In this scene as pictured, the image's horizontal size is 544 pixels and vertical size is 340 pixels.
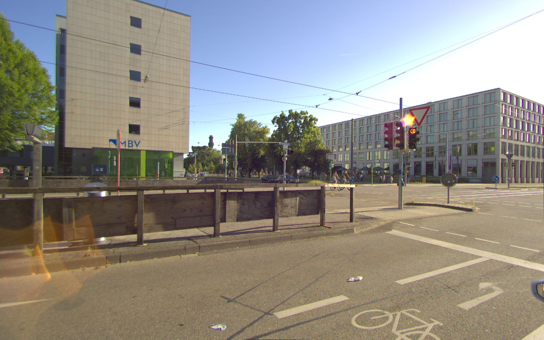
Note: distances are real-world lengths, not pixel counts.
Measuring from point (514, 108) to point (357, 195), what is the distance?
278ft

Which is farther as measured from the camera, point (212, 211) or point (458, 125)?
point (458, 125)

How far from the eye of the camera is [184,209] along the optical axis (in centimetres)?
546

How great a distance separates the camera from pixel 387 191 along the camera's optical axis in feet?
71.2

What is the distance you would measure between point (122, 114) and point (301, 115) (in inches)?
1620

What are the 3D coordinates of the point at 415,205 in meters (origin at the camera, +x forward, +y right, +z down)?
(11.85, 6.02, 1.36)

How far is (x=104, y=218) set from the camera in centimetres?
479

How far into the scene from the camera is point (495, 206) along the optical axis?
1246 centimetres

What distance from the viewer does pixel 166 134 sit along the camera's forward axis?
124ft

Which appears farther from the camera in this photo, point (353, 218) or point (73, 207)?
point (353, 218)

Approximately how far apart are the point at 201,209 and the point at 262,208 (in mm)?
1407

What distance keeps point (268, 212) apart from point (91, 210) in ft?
11.3

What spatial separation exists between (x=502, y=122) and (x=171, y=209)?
90676mm

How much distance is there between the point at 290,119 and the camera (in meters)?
65.3

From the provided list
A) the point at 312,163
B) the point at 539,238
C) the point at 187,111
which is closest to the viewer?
the point at 539,238

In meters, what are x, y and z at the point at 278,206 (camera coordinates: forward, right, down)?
(6.59, 0.10, 0.79)

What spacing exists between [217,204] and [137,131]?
34898mm

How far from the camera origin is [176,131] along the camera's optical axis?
38314 mm

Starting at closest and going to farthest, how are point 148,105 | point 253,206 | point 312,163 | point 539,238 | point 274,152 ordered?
point 253,206, point 539,238, point 148,105, point 312,163, point 274,152

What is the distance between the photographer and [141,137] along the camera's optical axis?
1424 inches

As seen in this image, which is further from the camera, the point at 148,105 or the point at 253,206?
the point at 148,105

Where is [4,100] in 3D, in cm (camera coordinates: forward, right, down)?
(2218, -2143, -550)

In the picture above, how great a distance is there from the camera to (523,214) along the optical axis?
10.3 meters
